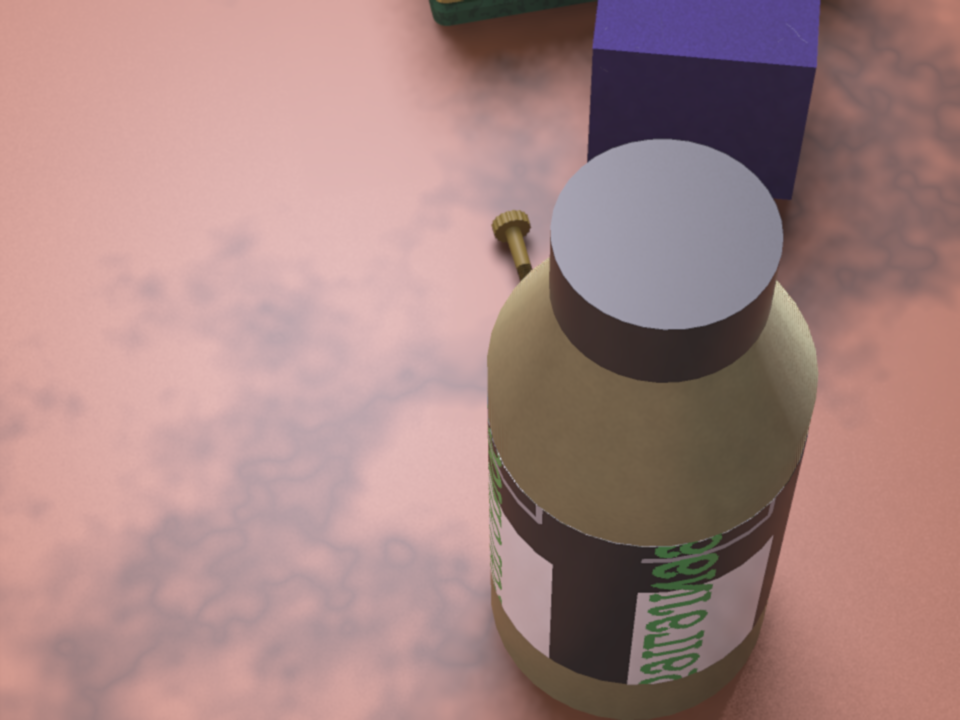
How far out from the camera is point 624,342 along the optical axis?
274 mm

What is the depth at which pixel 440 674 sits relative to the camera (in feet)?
1.183

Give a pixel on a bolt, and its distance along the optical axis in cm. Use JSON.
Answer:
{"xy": [514, 234], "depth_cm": 40.2}

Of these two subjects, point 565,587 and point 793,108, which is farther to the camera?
point 793,108

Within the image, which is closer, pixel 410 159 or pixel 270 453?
pixel 270 453

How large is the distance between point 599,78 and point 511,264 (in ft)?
0.131

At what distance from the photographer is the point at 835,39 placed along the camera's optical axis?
432 millimetres

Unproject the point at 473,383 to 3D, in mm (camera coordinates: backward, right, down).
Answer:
(-391, -1, 4)

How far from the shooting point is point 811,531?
0.374 meters

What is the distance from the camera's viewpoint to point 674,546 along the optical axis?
0.302 m

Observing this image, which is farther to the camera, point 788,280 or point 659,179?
point 788,280

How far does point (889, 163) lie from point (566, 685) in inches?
5.10

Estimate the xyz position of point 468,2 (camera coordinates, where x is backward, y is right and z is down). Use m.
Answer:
(-0.431, -0.002, -0.072)

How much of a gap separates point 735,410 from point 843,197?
0.441 feet

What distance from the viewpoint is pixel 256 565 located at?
37.2cm

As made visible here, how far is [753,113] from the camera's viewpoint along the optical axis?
15.38 inches

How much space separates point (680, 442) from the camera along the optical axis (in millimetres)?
287

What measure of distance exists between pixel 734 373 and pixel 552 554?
46 millimetres

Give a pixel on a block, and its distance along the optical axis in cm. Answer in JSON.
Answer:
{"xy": [707, 79], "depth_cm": 38.4}
